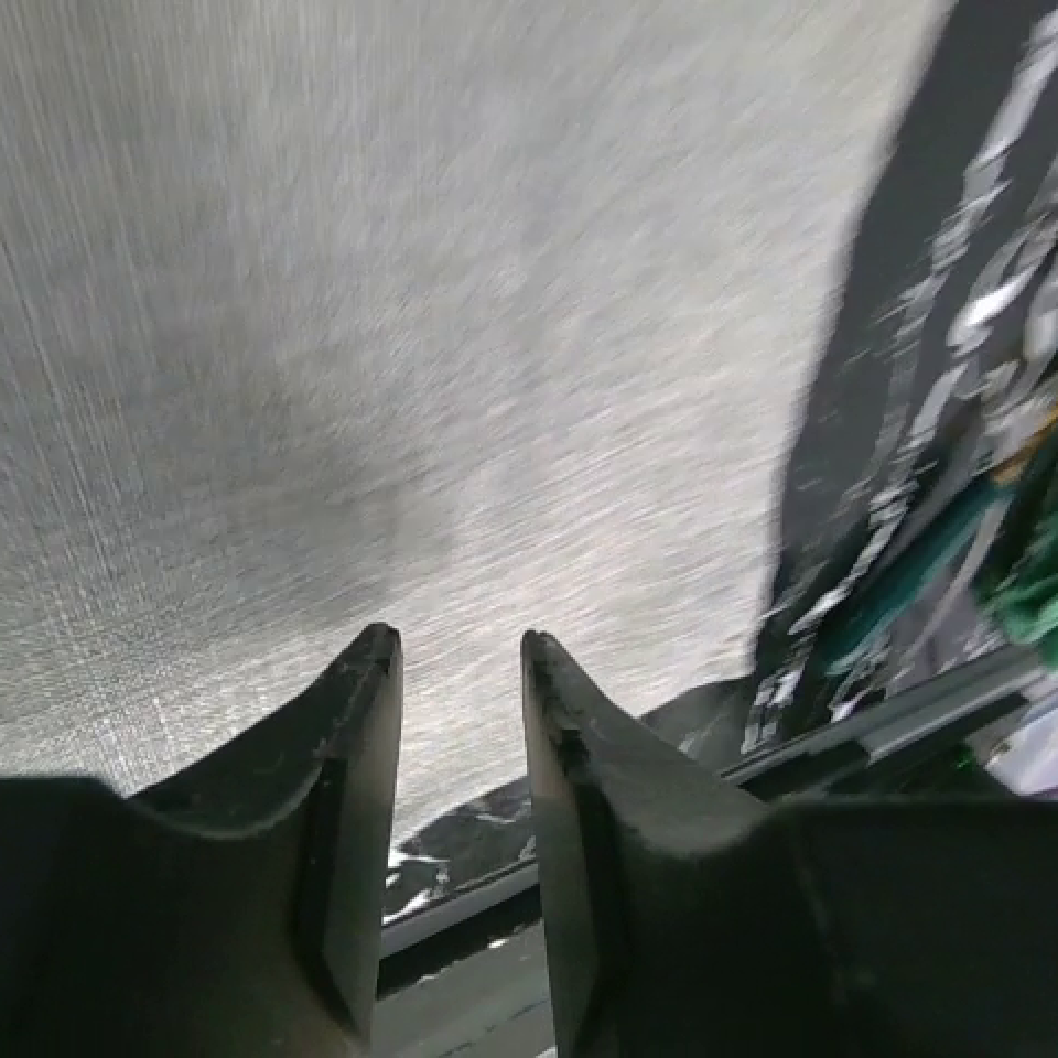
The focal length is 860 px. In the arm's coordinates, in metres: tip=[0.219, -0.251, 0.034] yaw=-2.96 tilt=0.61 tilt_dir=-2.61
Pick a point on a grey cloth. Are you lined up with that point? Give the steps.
Grey cloth: at (217, 336)
Where the gripper would land if it went straight down: (405, 579)
Error right in the image ≈ -0.026 m
Error up in the image ≈ 0.056 m
Image right, in the arm's axes = (cos(yaw), sin(yaw)) = (cos(-2.96), sin(-2.96)) = (-0.984, -0.181)
Image up, in the arm's axes = (-sin(yaw), cos(yaw)) = (0.181, -0.984)
Move = error right × image right + error up × image up = -0.026 × (-0.984, -0.181) + 0.056 × (0.181, -0.984) = (0.036, -0.050) m
Goal = tip + move = (0.219, -0.251) + (0.036, -0.050) = (0.255, -0.301) m
Distance to move = √(0.036² + (-0.050)²) = 0.062 m
Lined up (within 0.02 m)? 0.062 ≥ 0.02, so no
